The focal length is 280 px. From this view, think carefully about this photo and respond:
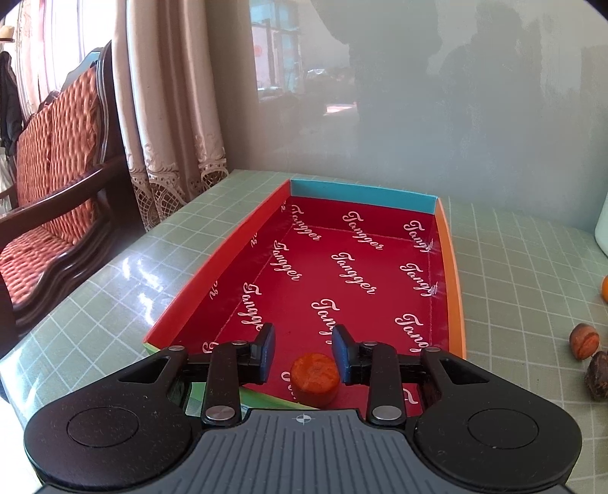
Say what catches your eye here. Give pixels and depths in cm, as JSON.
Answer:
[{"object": "red-lined box", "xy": [450, 258], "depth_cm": 19.1}, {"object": "orange slice", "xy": [315, 377], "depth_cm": 15.0}]

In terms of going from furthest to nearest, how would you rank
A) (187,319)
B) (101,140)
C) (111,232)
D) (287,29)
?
(111,232), (101,140), (287,29), (187,319)

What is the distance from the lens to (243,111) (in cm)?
51.7

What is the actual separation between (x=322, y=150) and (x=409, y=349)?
1.354 feet

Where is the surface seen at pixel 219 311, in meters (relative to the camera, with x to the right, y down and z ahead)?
(-0.065, 0.038, 0.211)

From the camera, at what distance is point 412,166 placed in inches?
17.55

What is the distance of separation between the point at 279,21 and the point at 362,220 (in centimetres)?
41.3

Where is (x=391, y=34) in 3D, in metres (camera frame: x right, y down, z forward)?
(0.140, -0.364, 0.330)

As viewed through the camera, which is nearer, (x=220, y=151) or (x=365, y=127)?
(x=365, y=127)

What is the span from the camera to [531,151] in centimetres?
32.9

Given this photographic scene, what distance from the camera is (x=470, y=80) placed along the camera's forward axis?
31.9cm

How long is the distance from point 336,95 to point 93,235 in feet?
2.063

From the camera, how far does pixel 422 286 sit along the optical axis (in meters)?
0.246

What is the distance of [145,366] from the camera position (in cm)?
7.8

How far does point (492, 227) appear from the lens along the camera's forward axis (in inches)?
12.76

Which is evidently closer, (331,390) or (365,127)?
(331,390)

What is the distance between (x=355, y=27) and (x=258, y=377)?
0.506 m

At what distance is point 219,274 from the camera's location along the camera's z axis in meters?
0.209
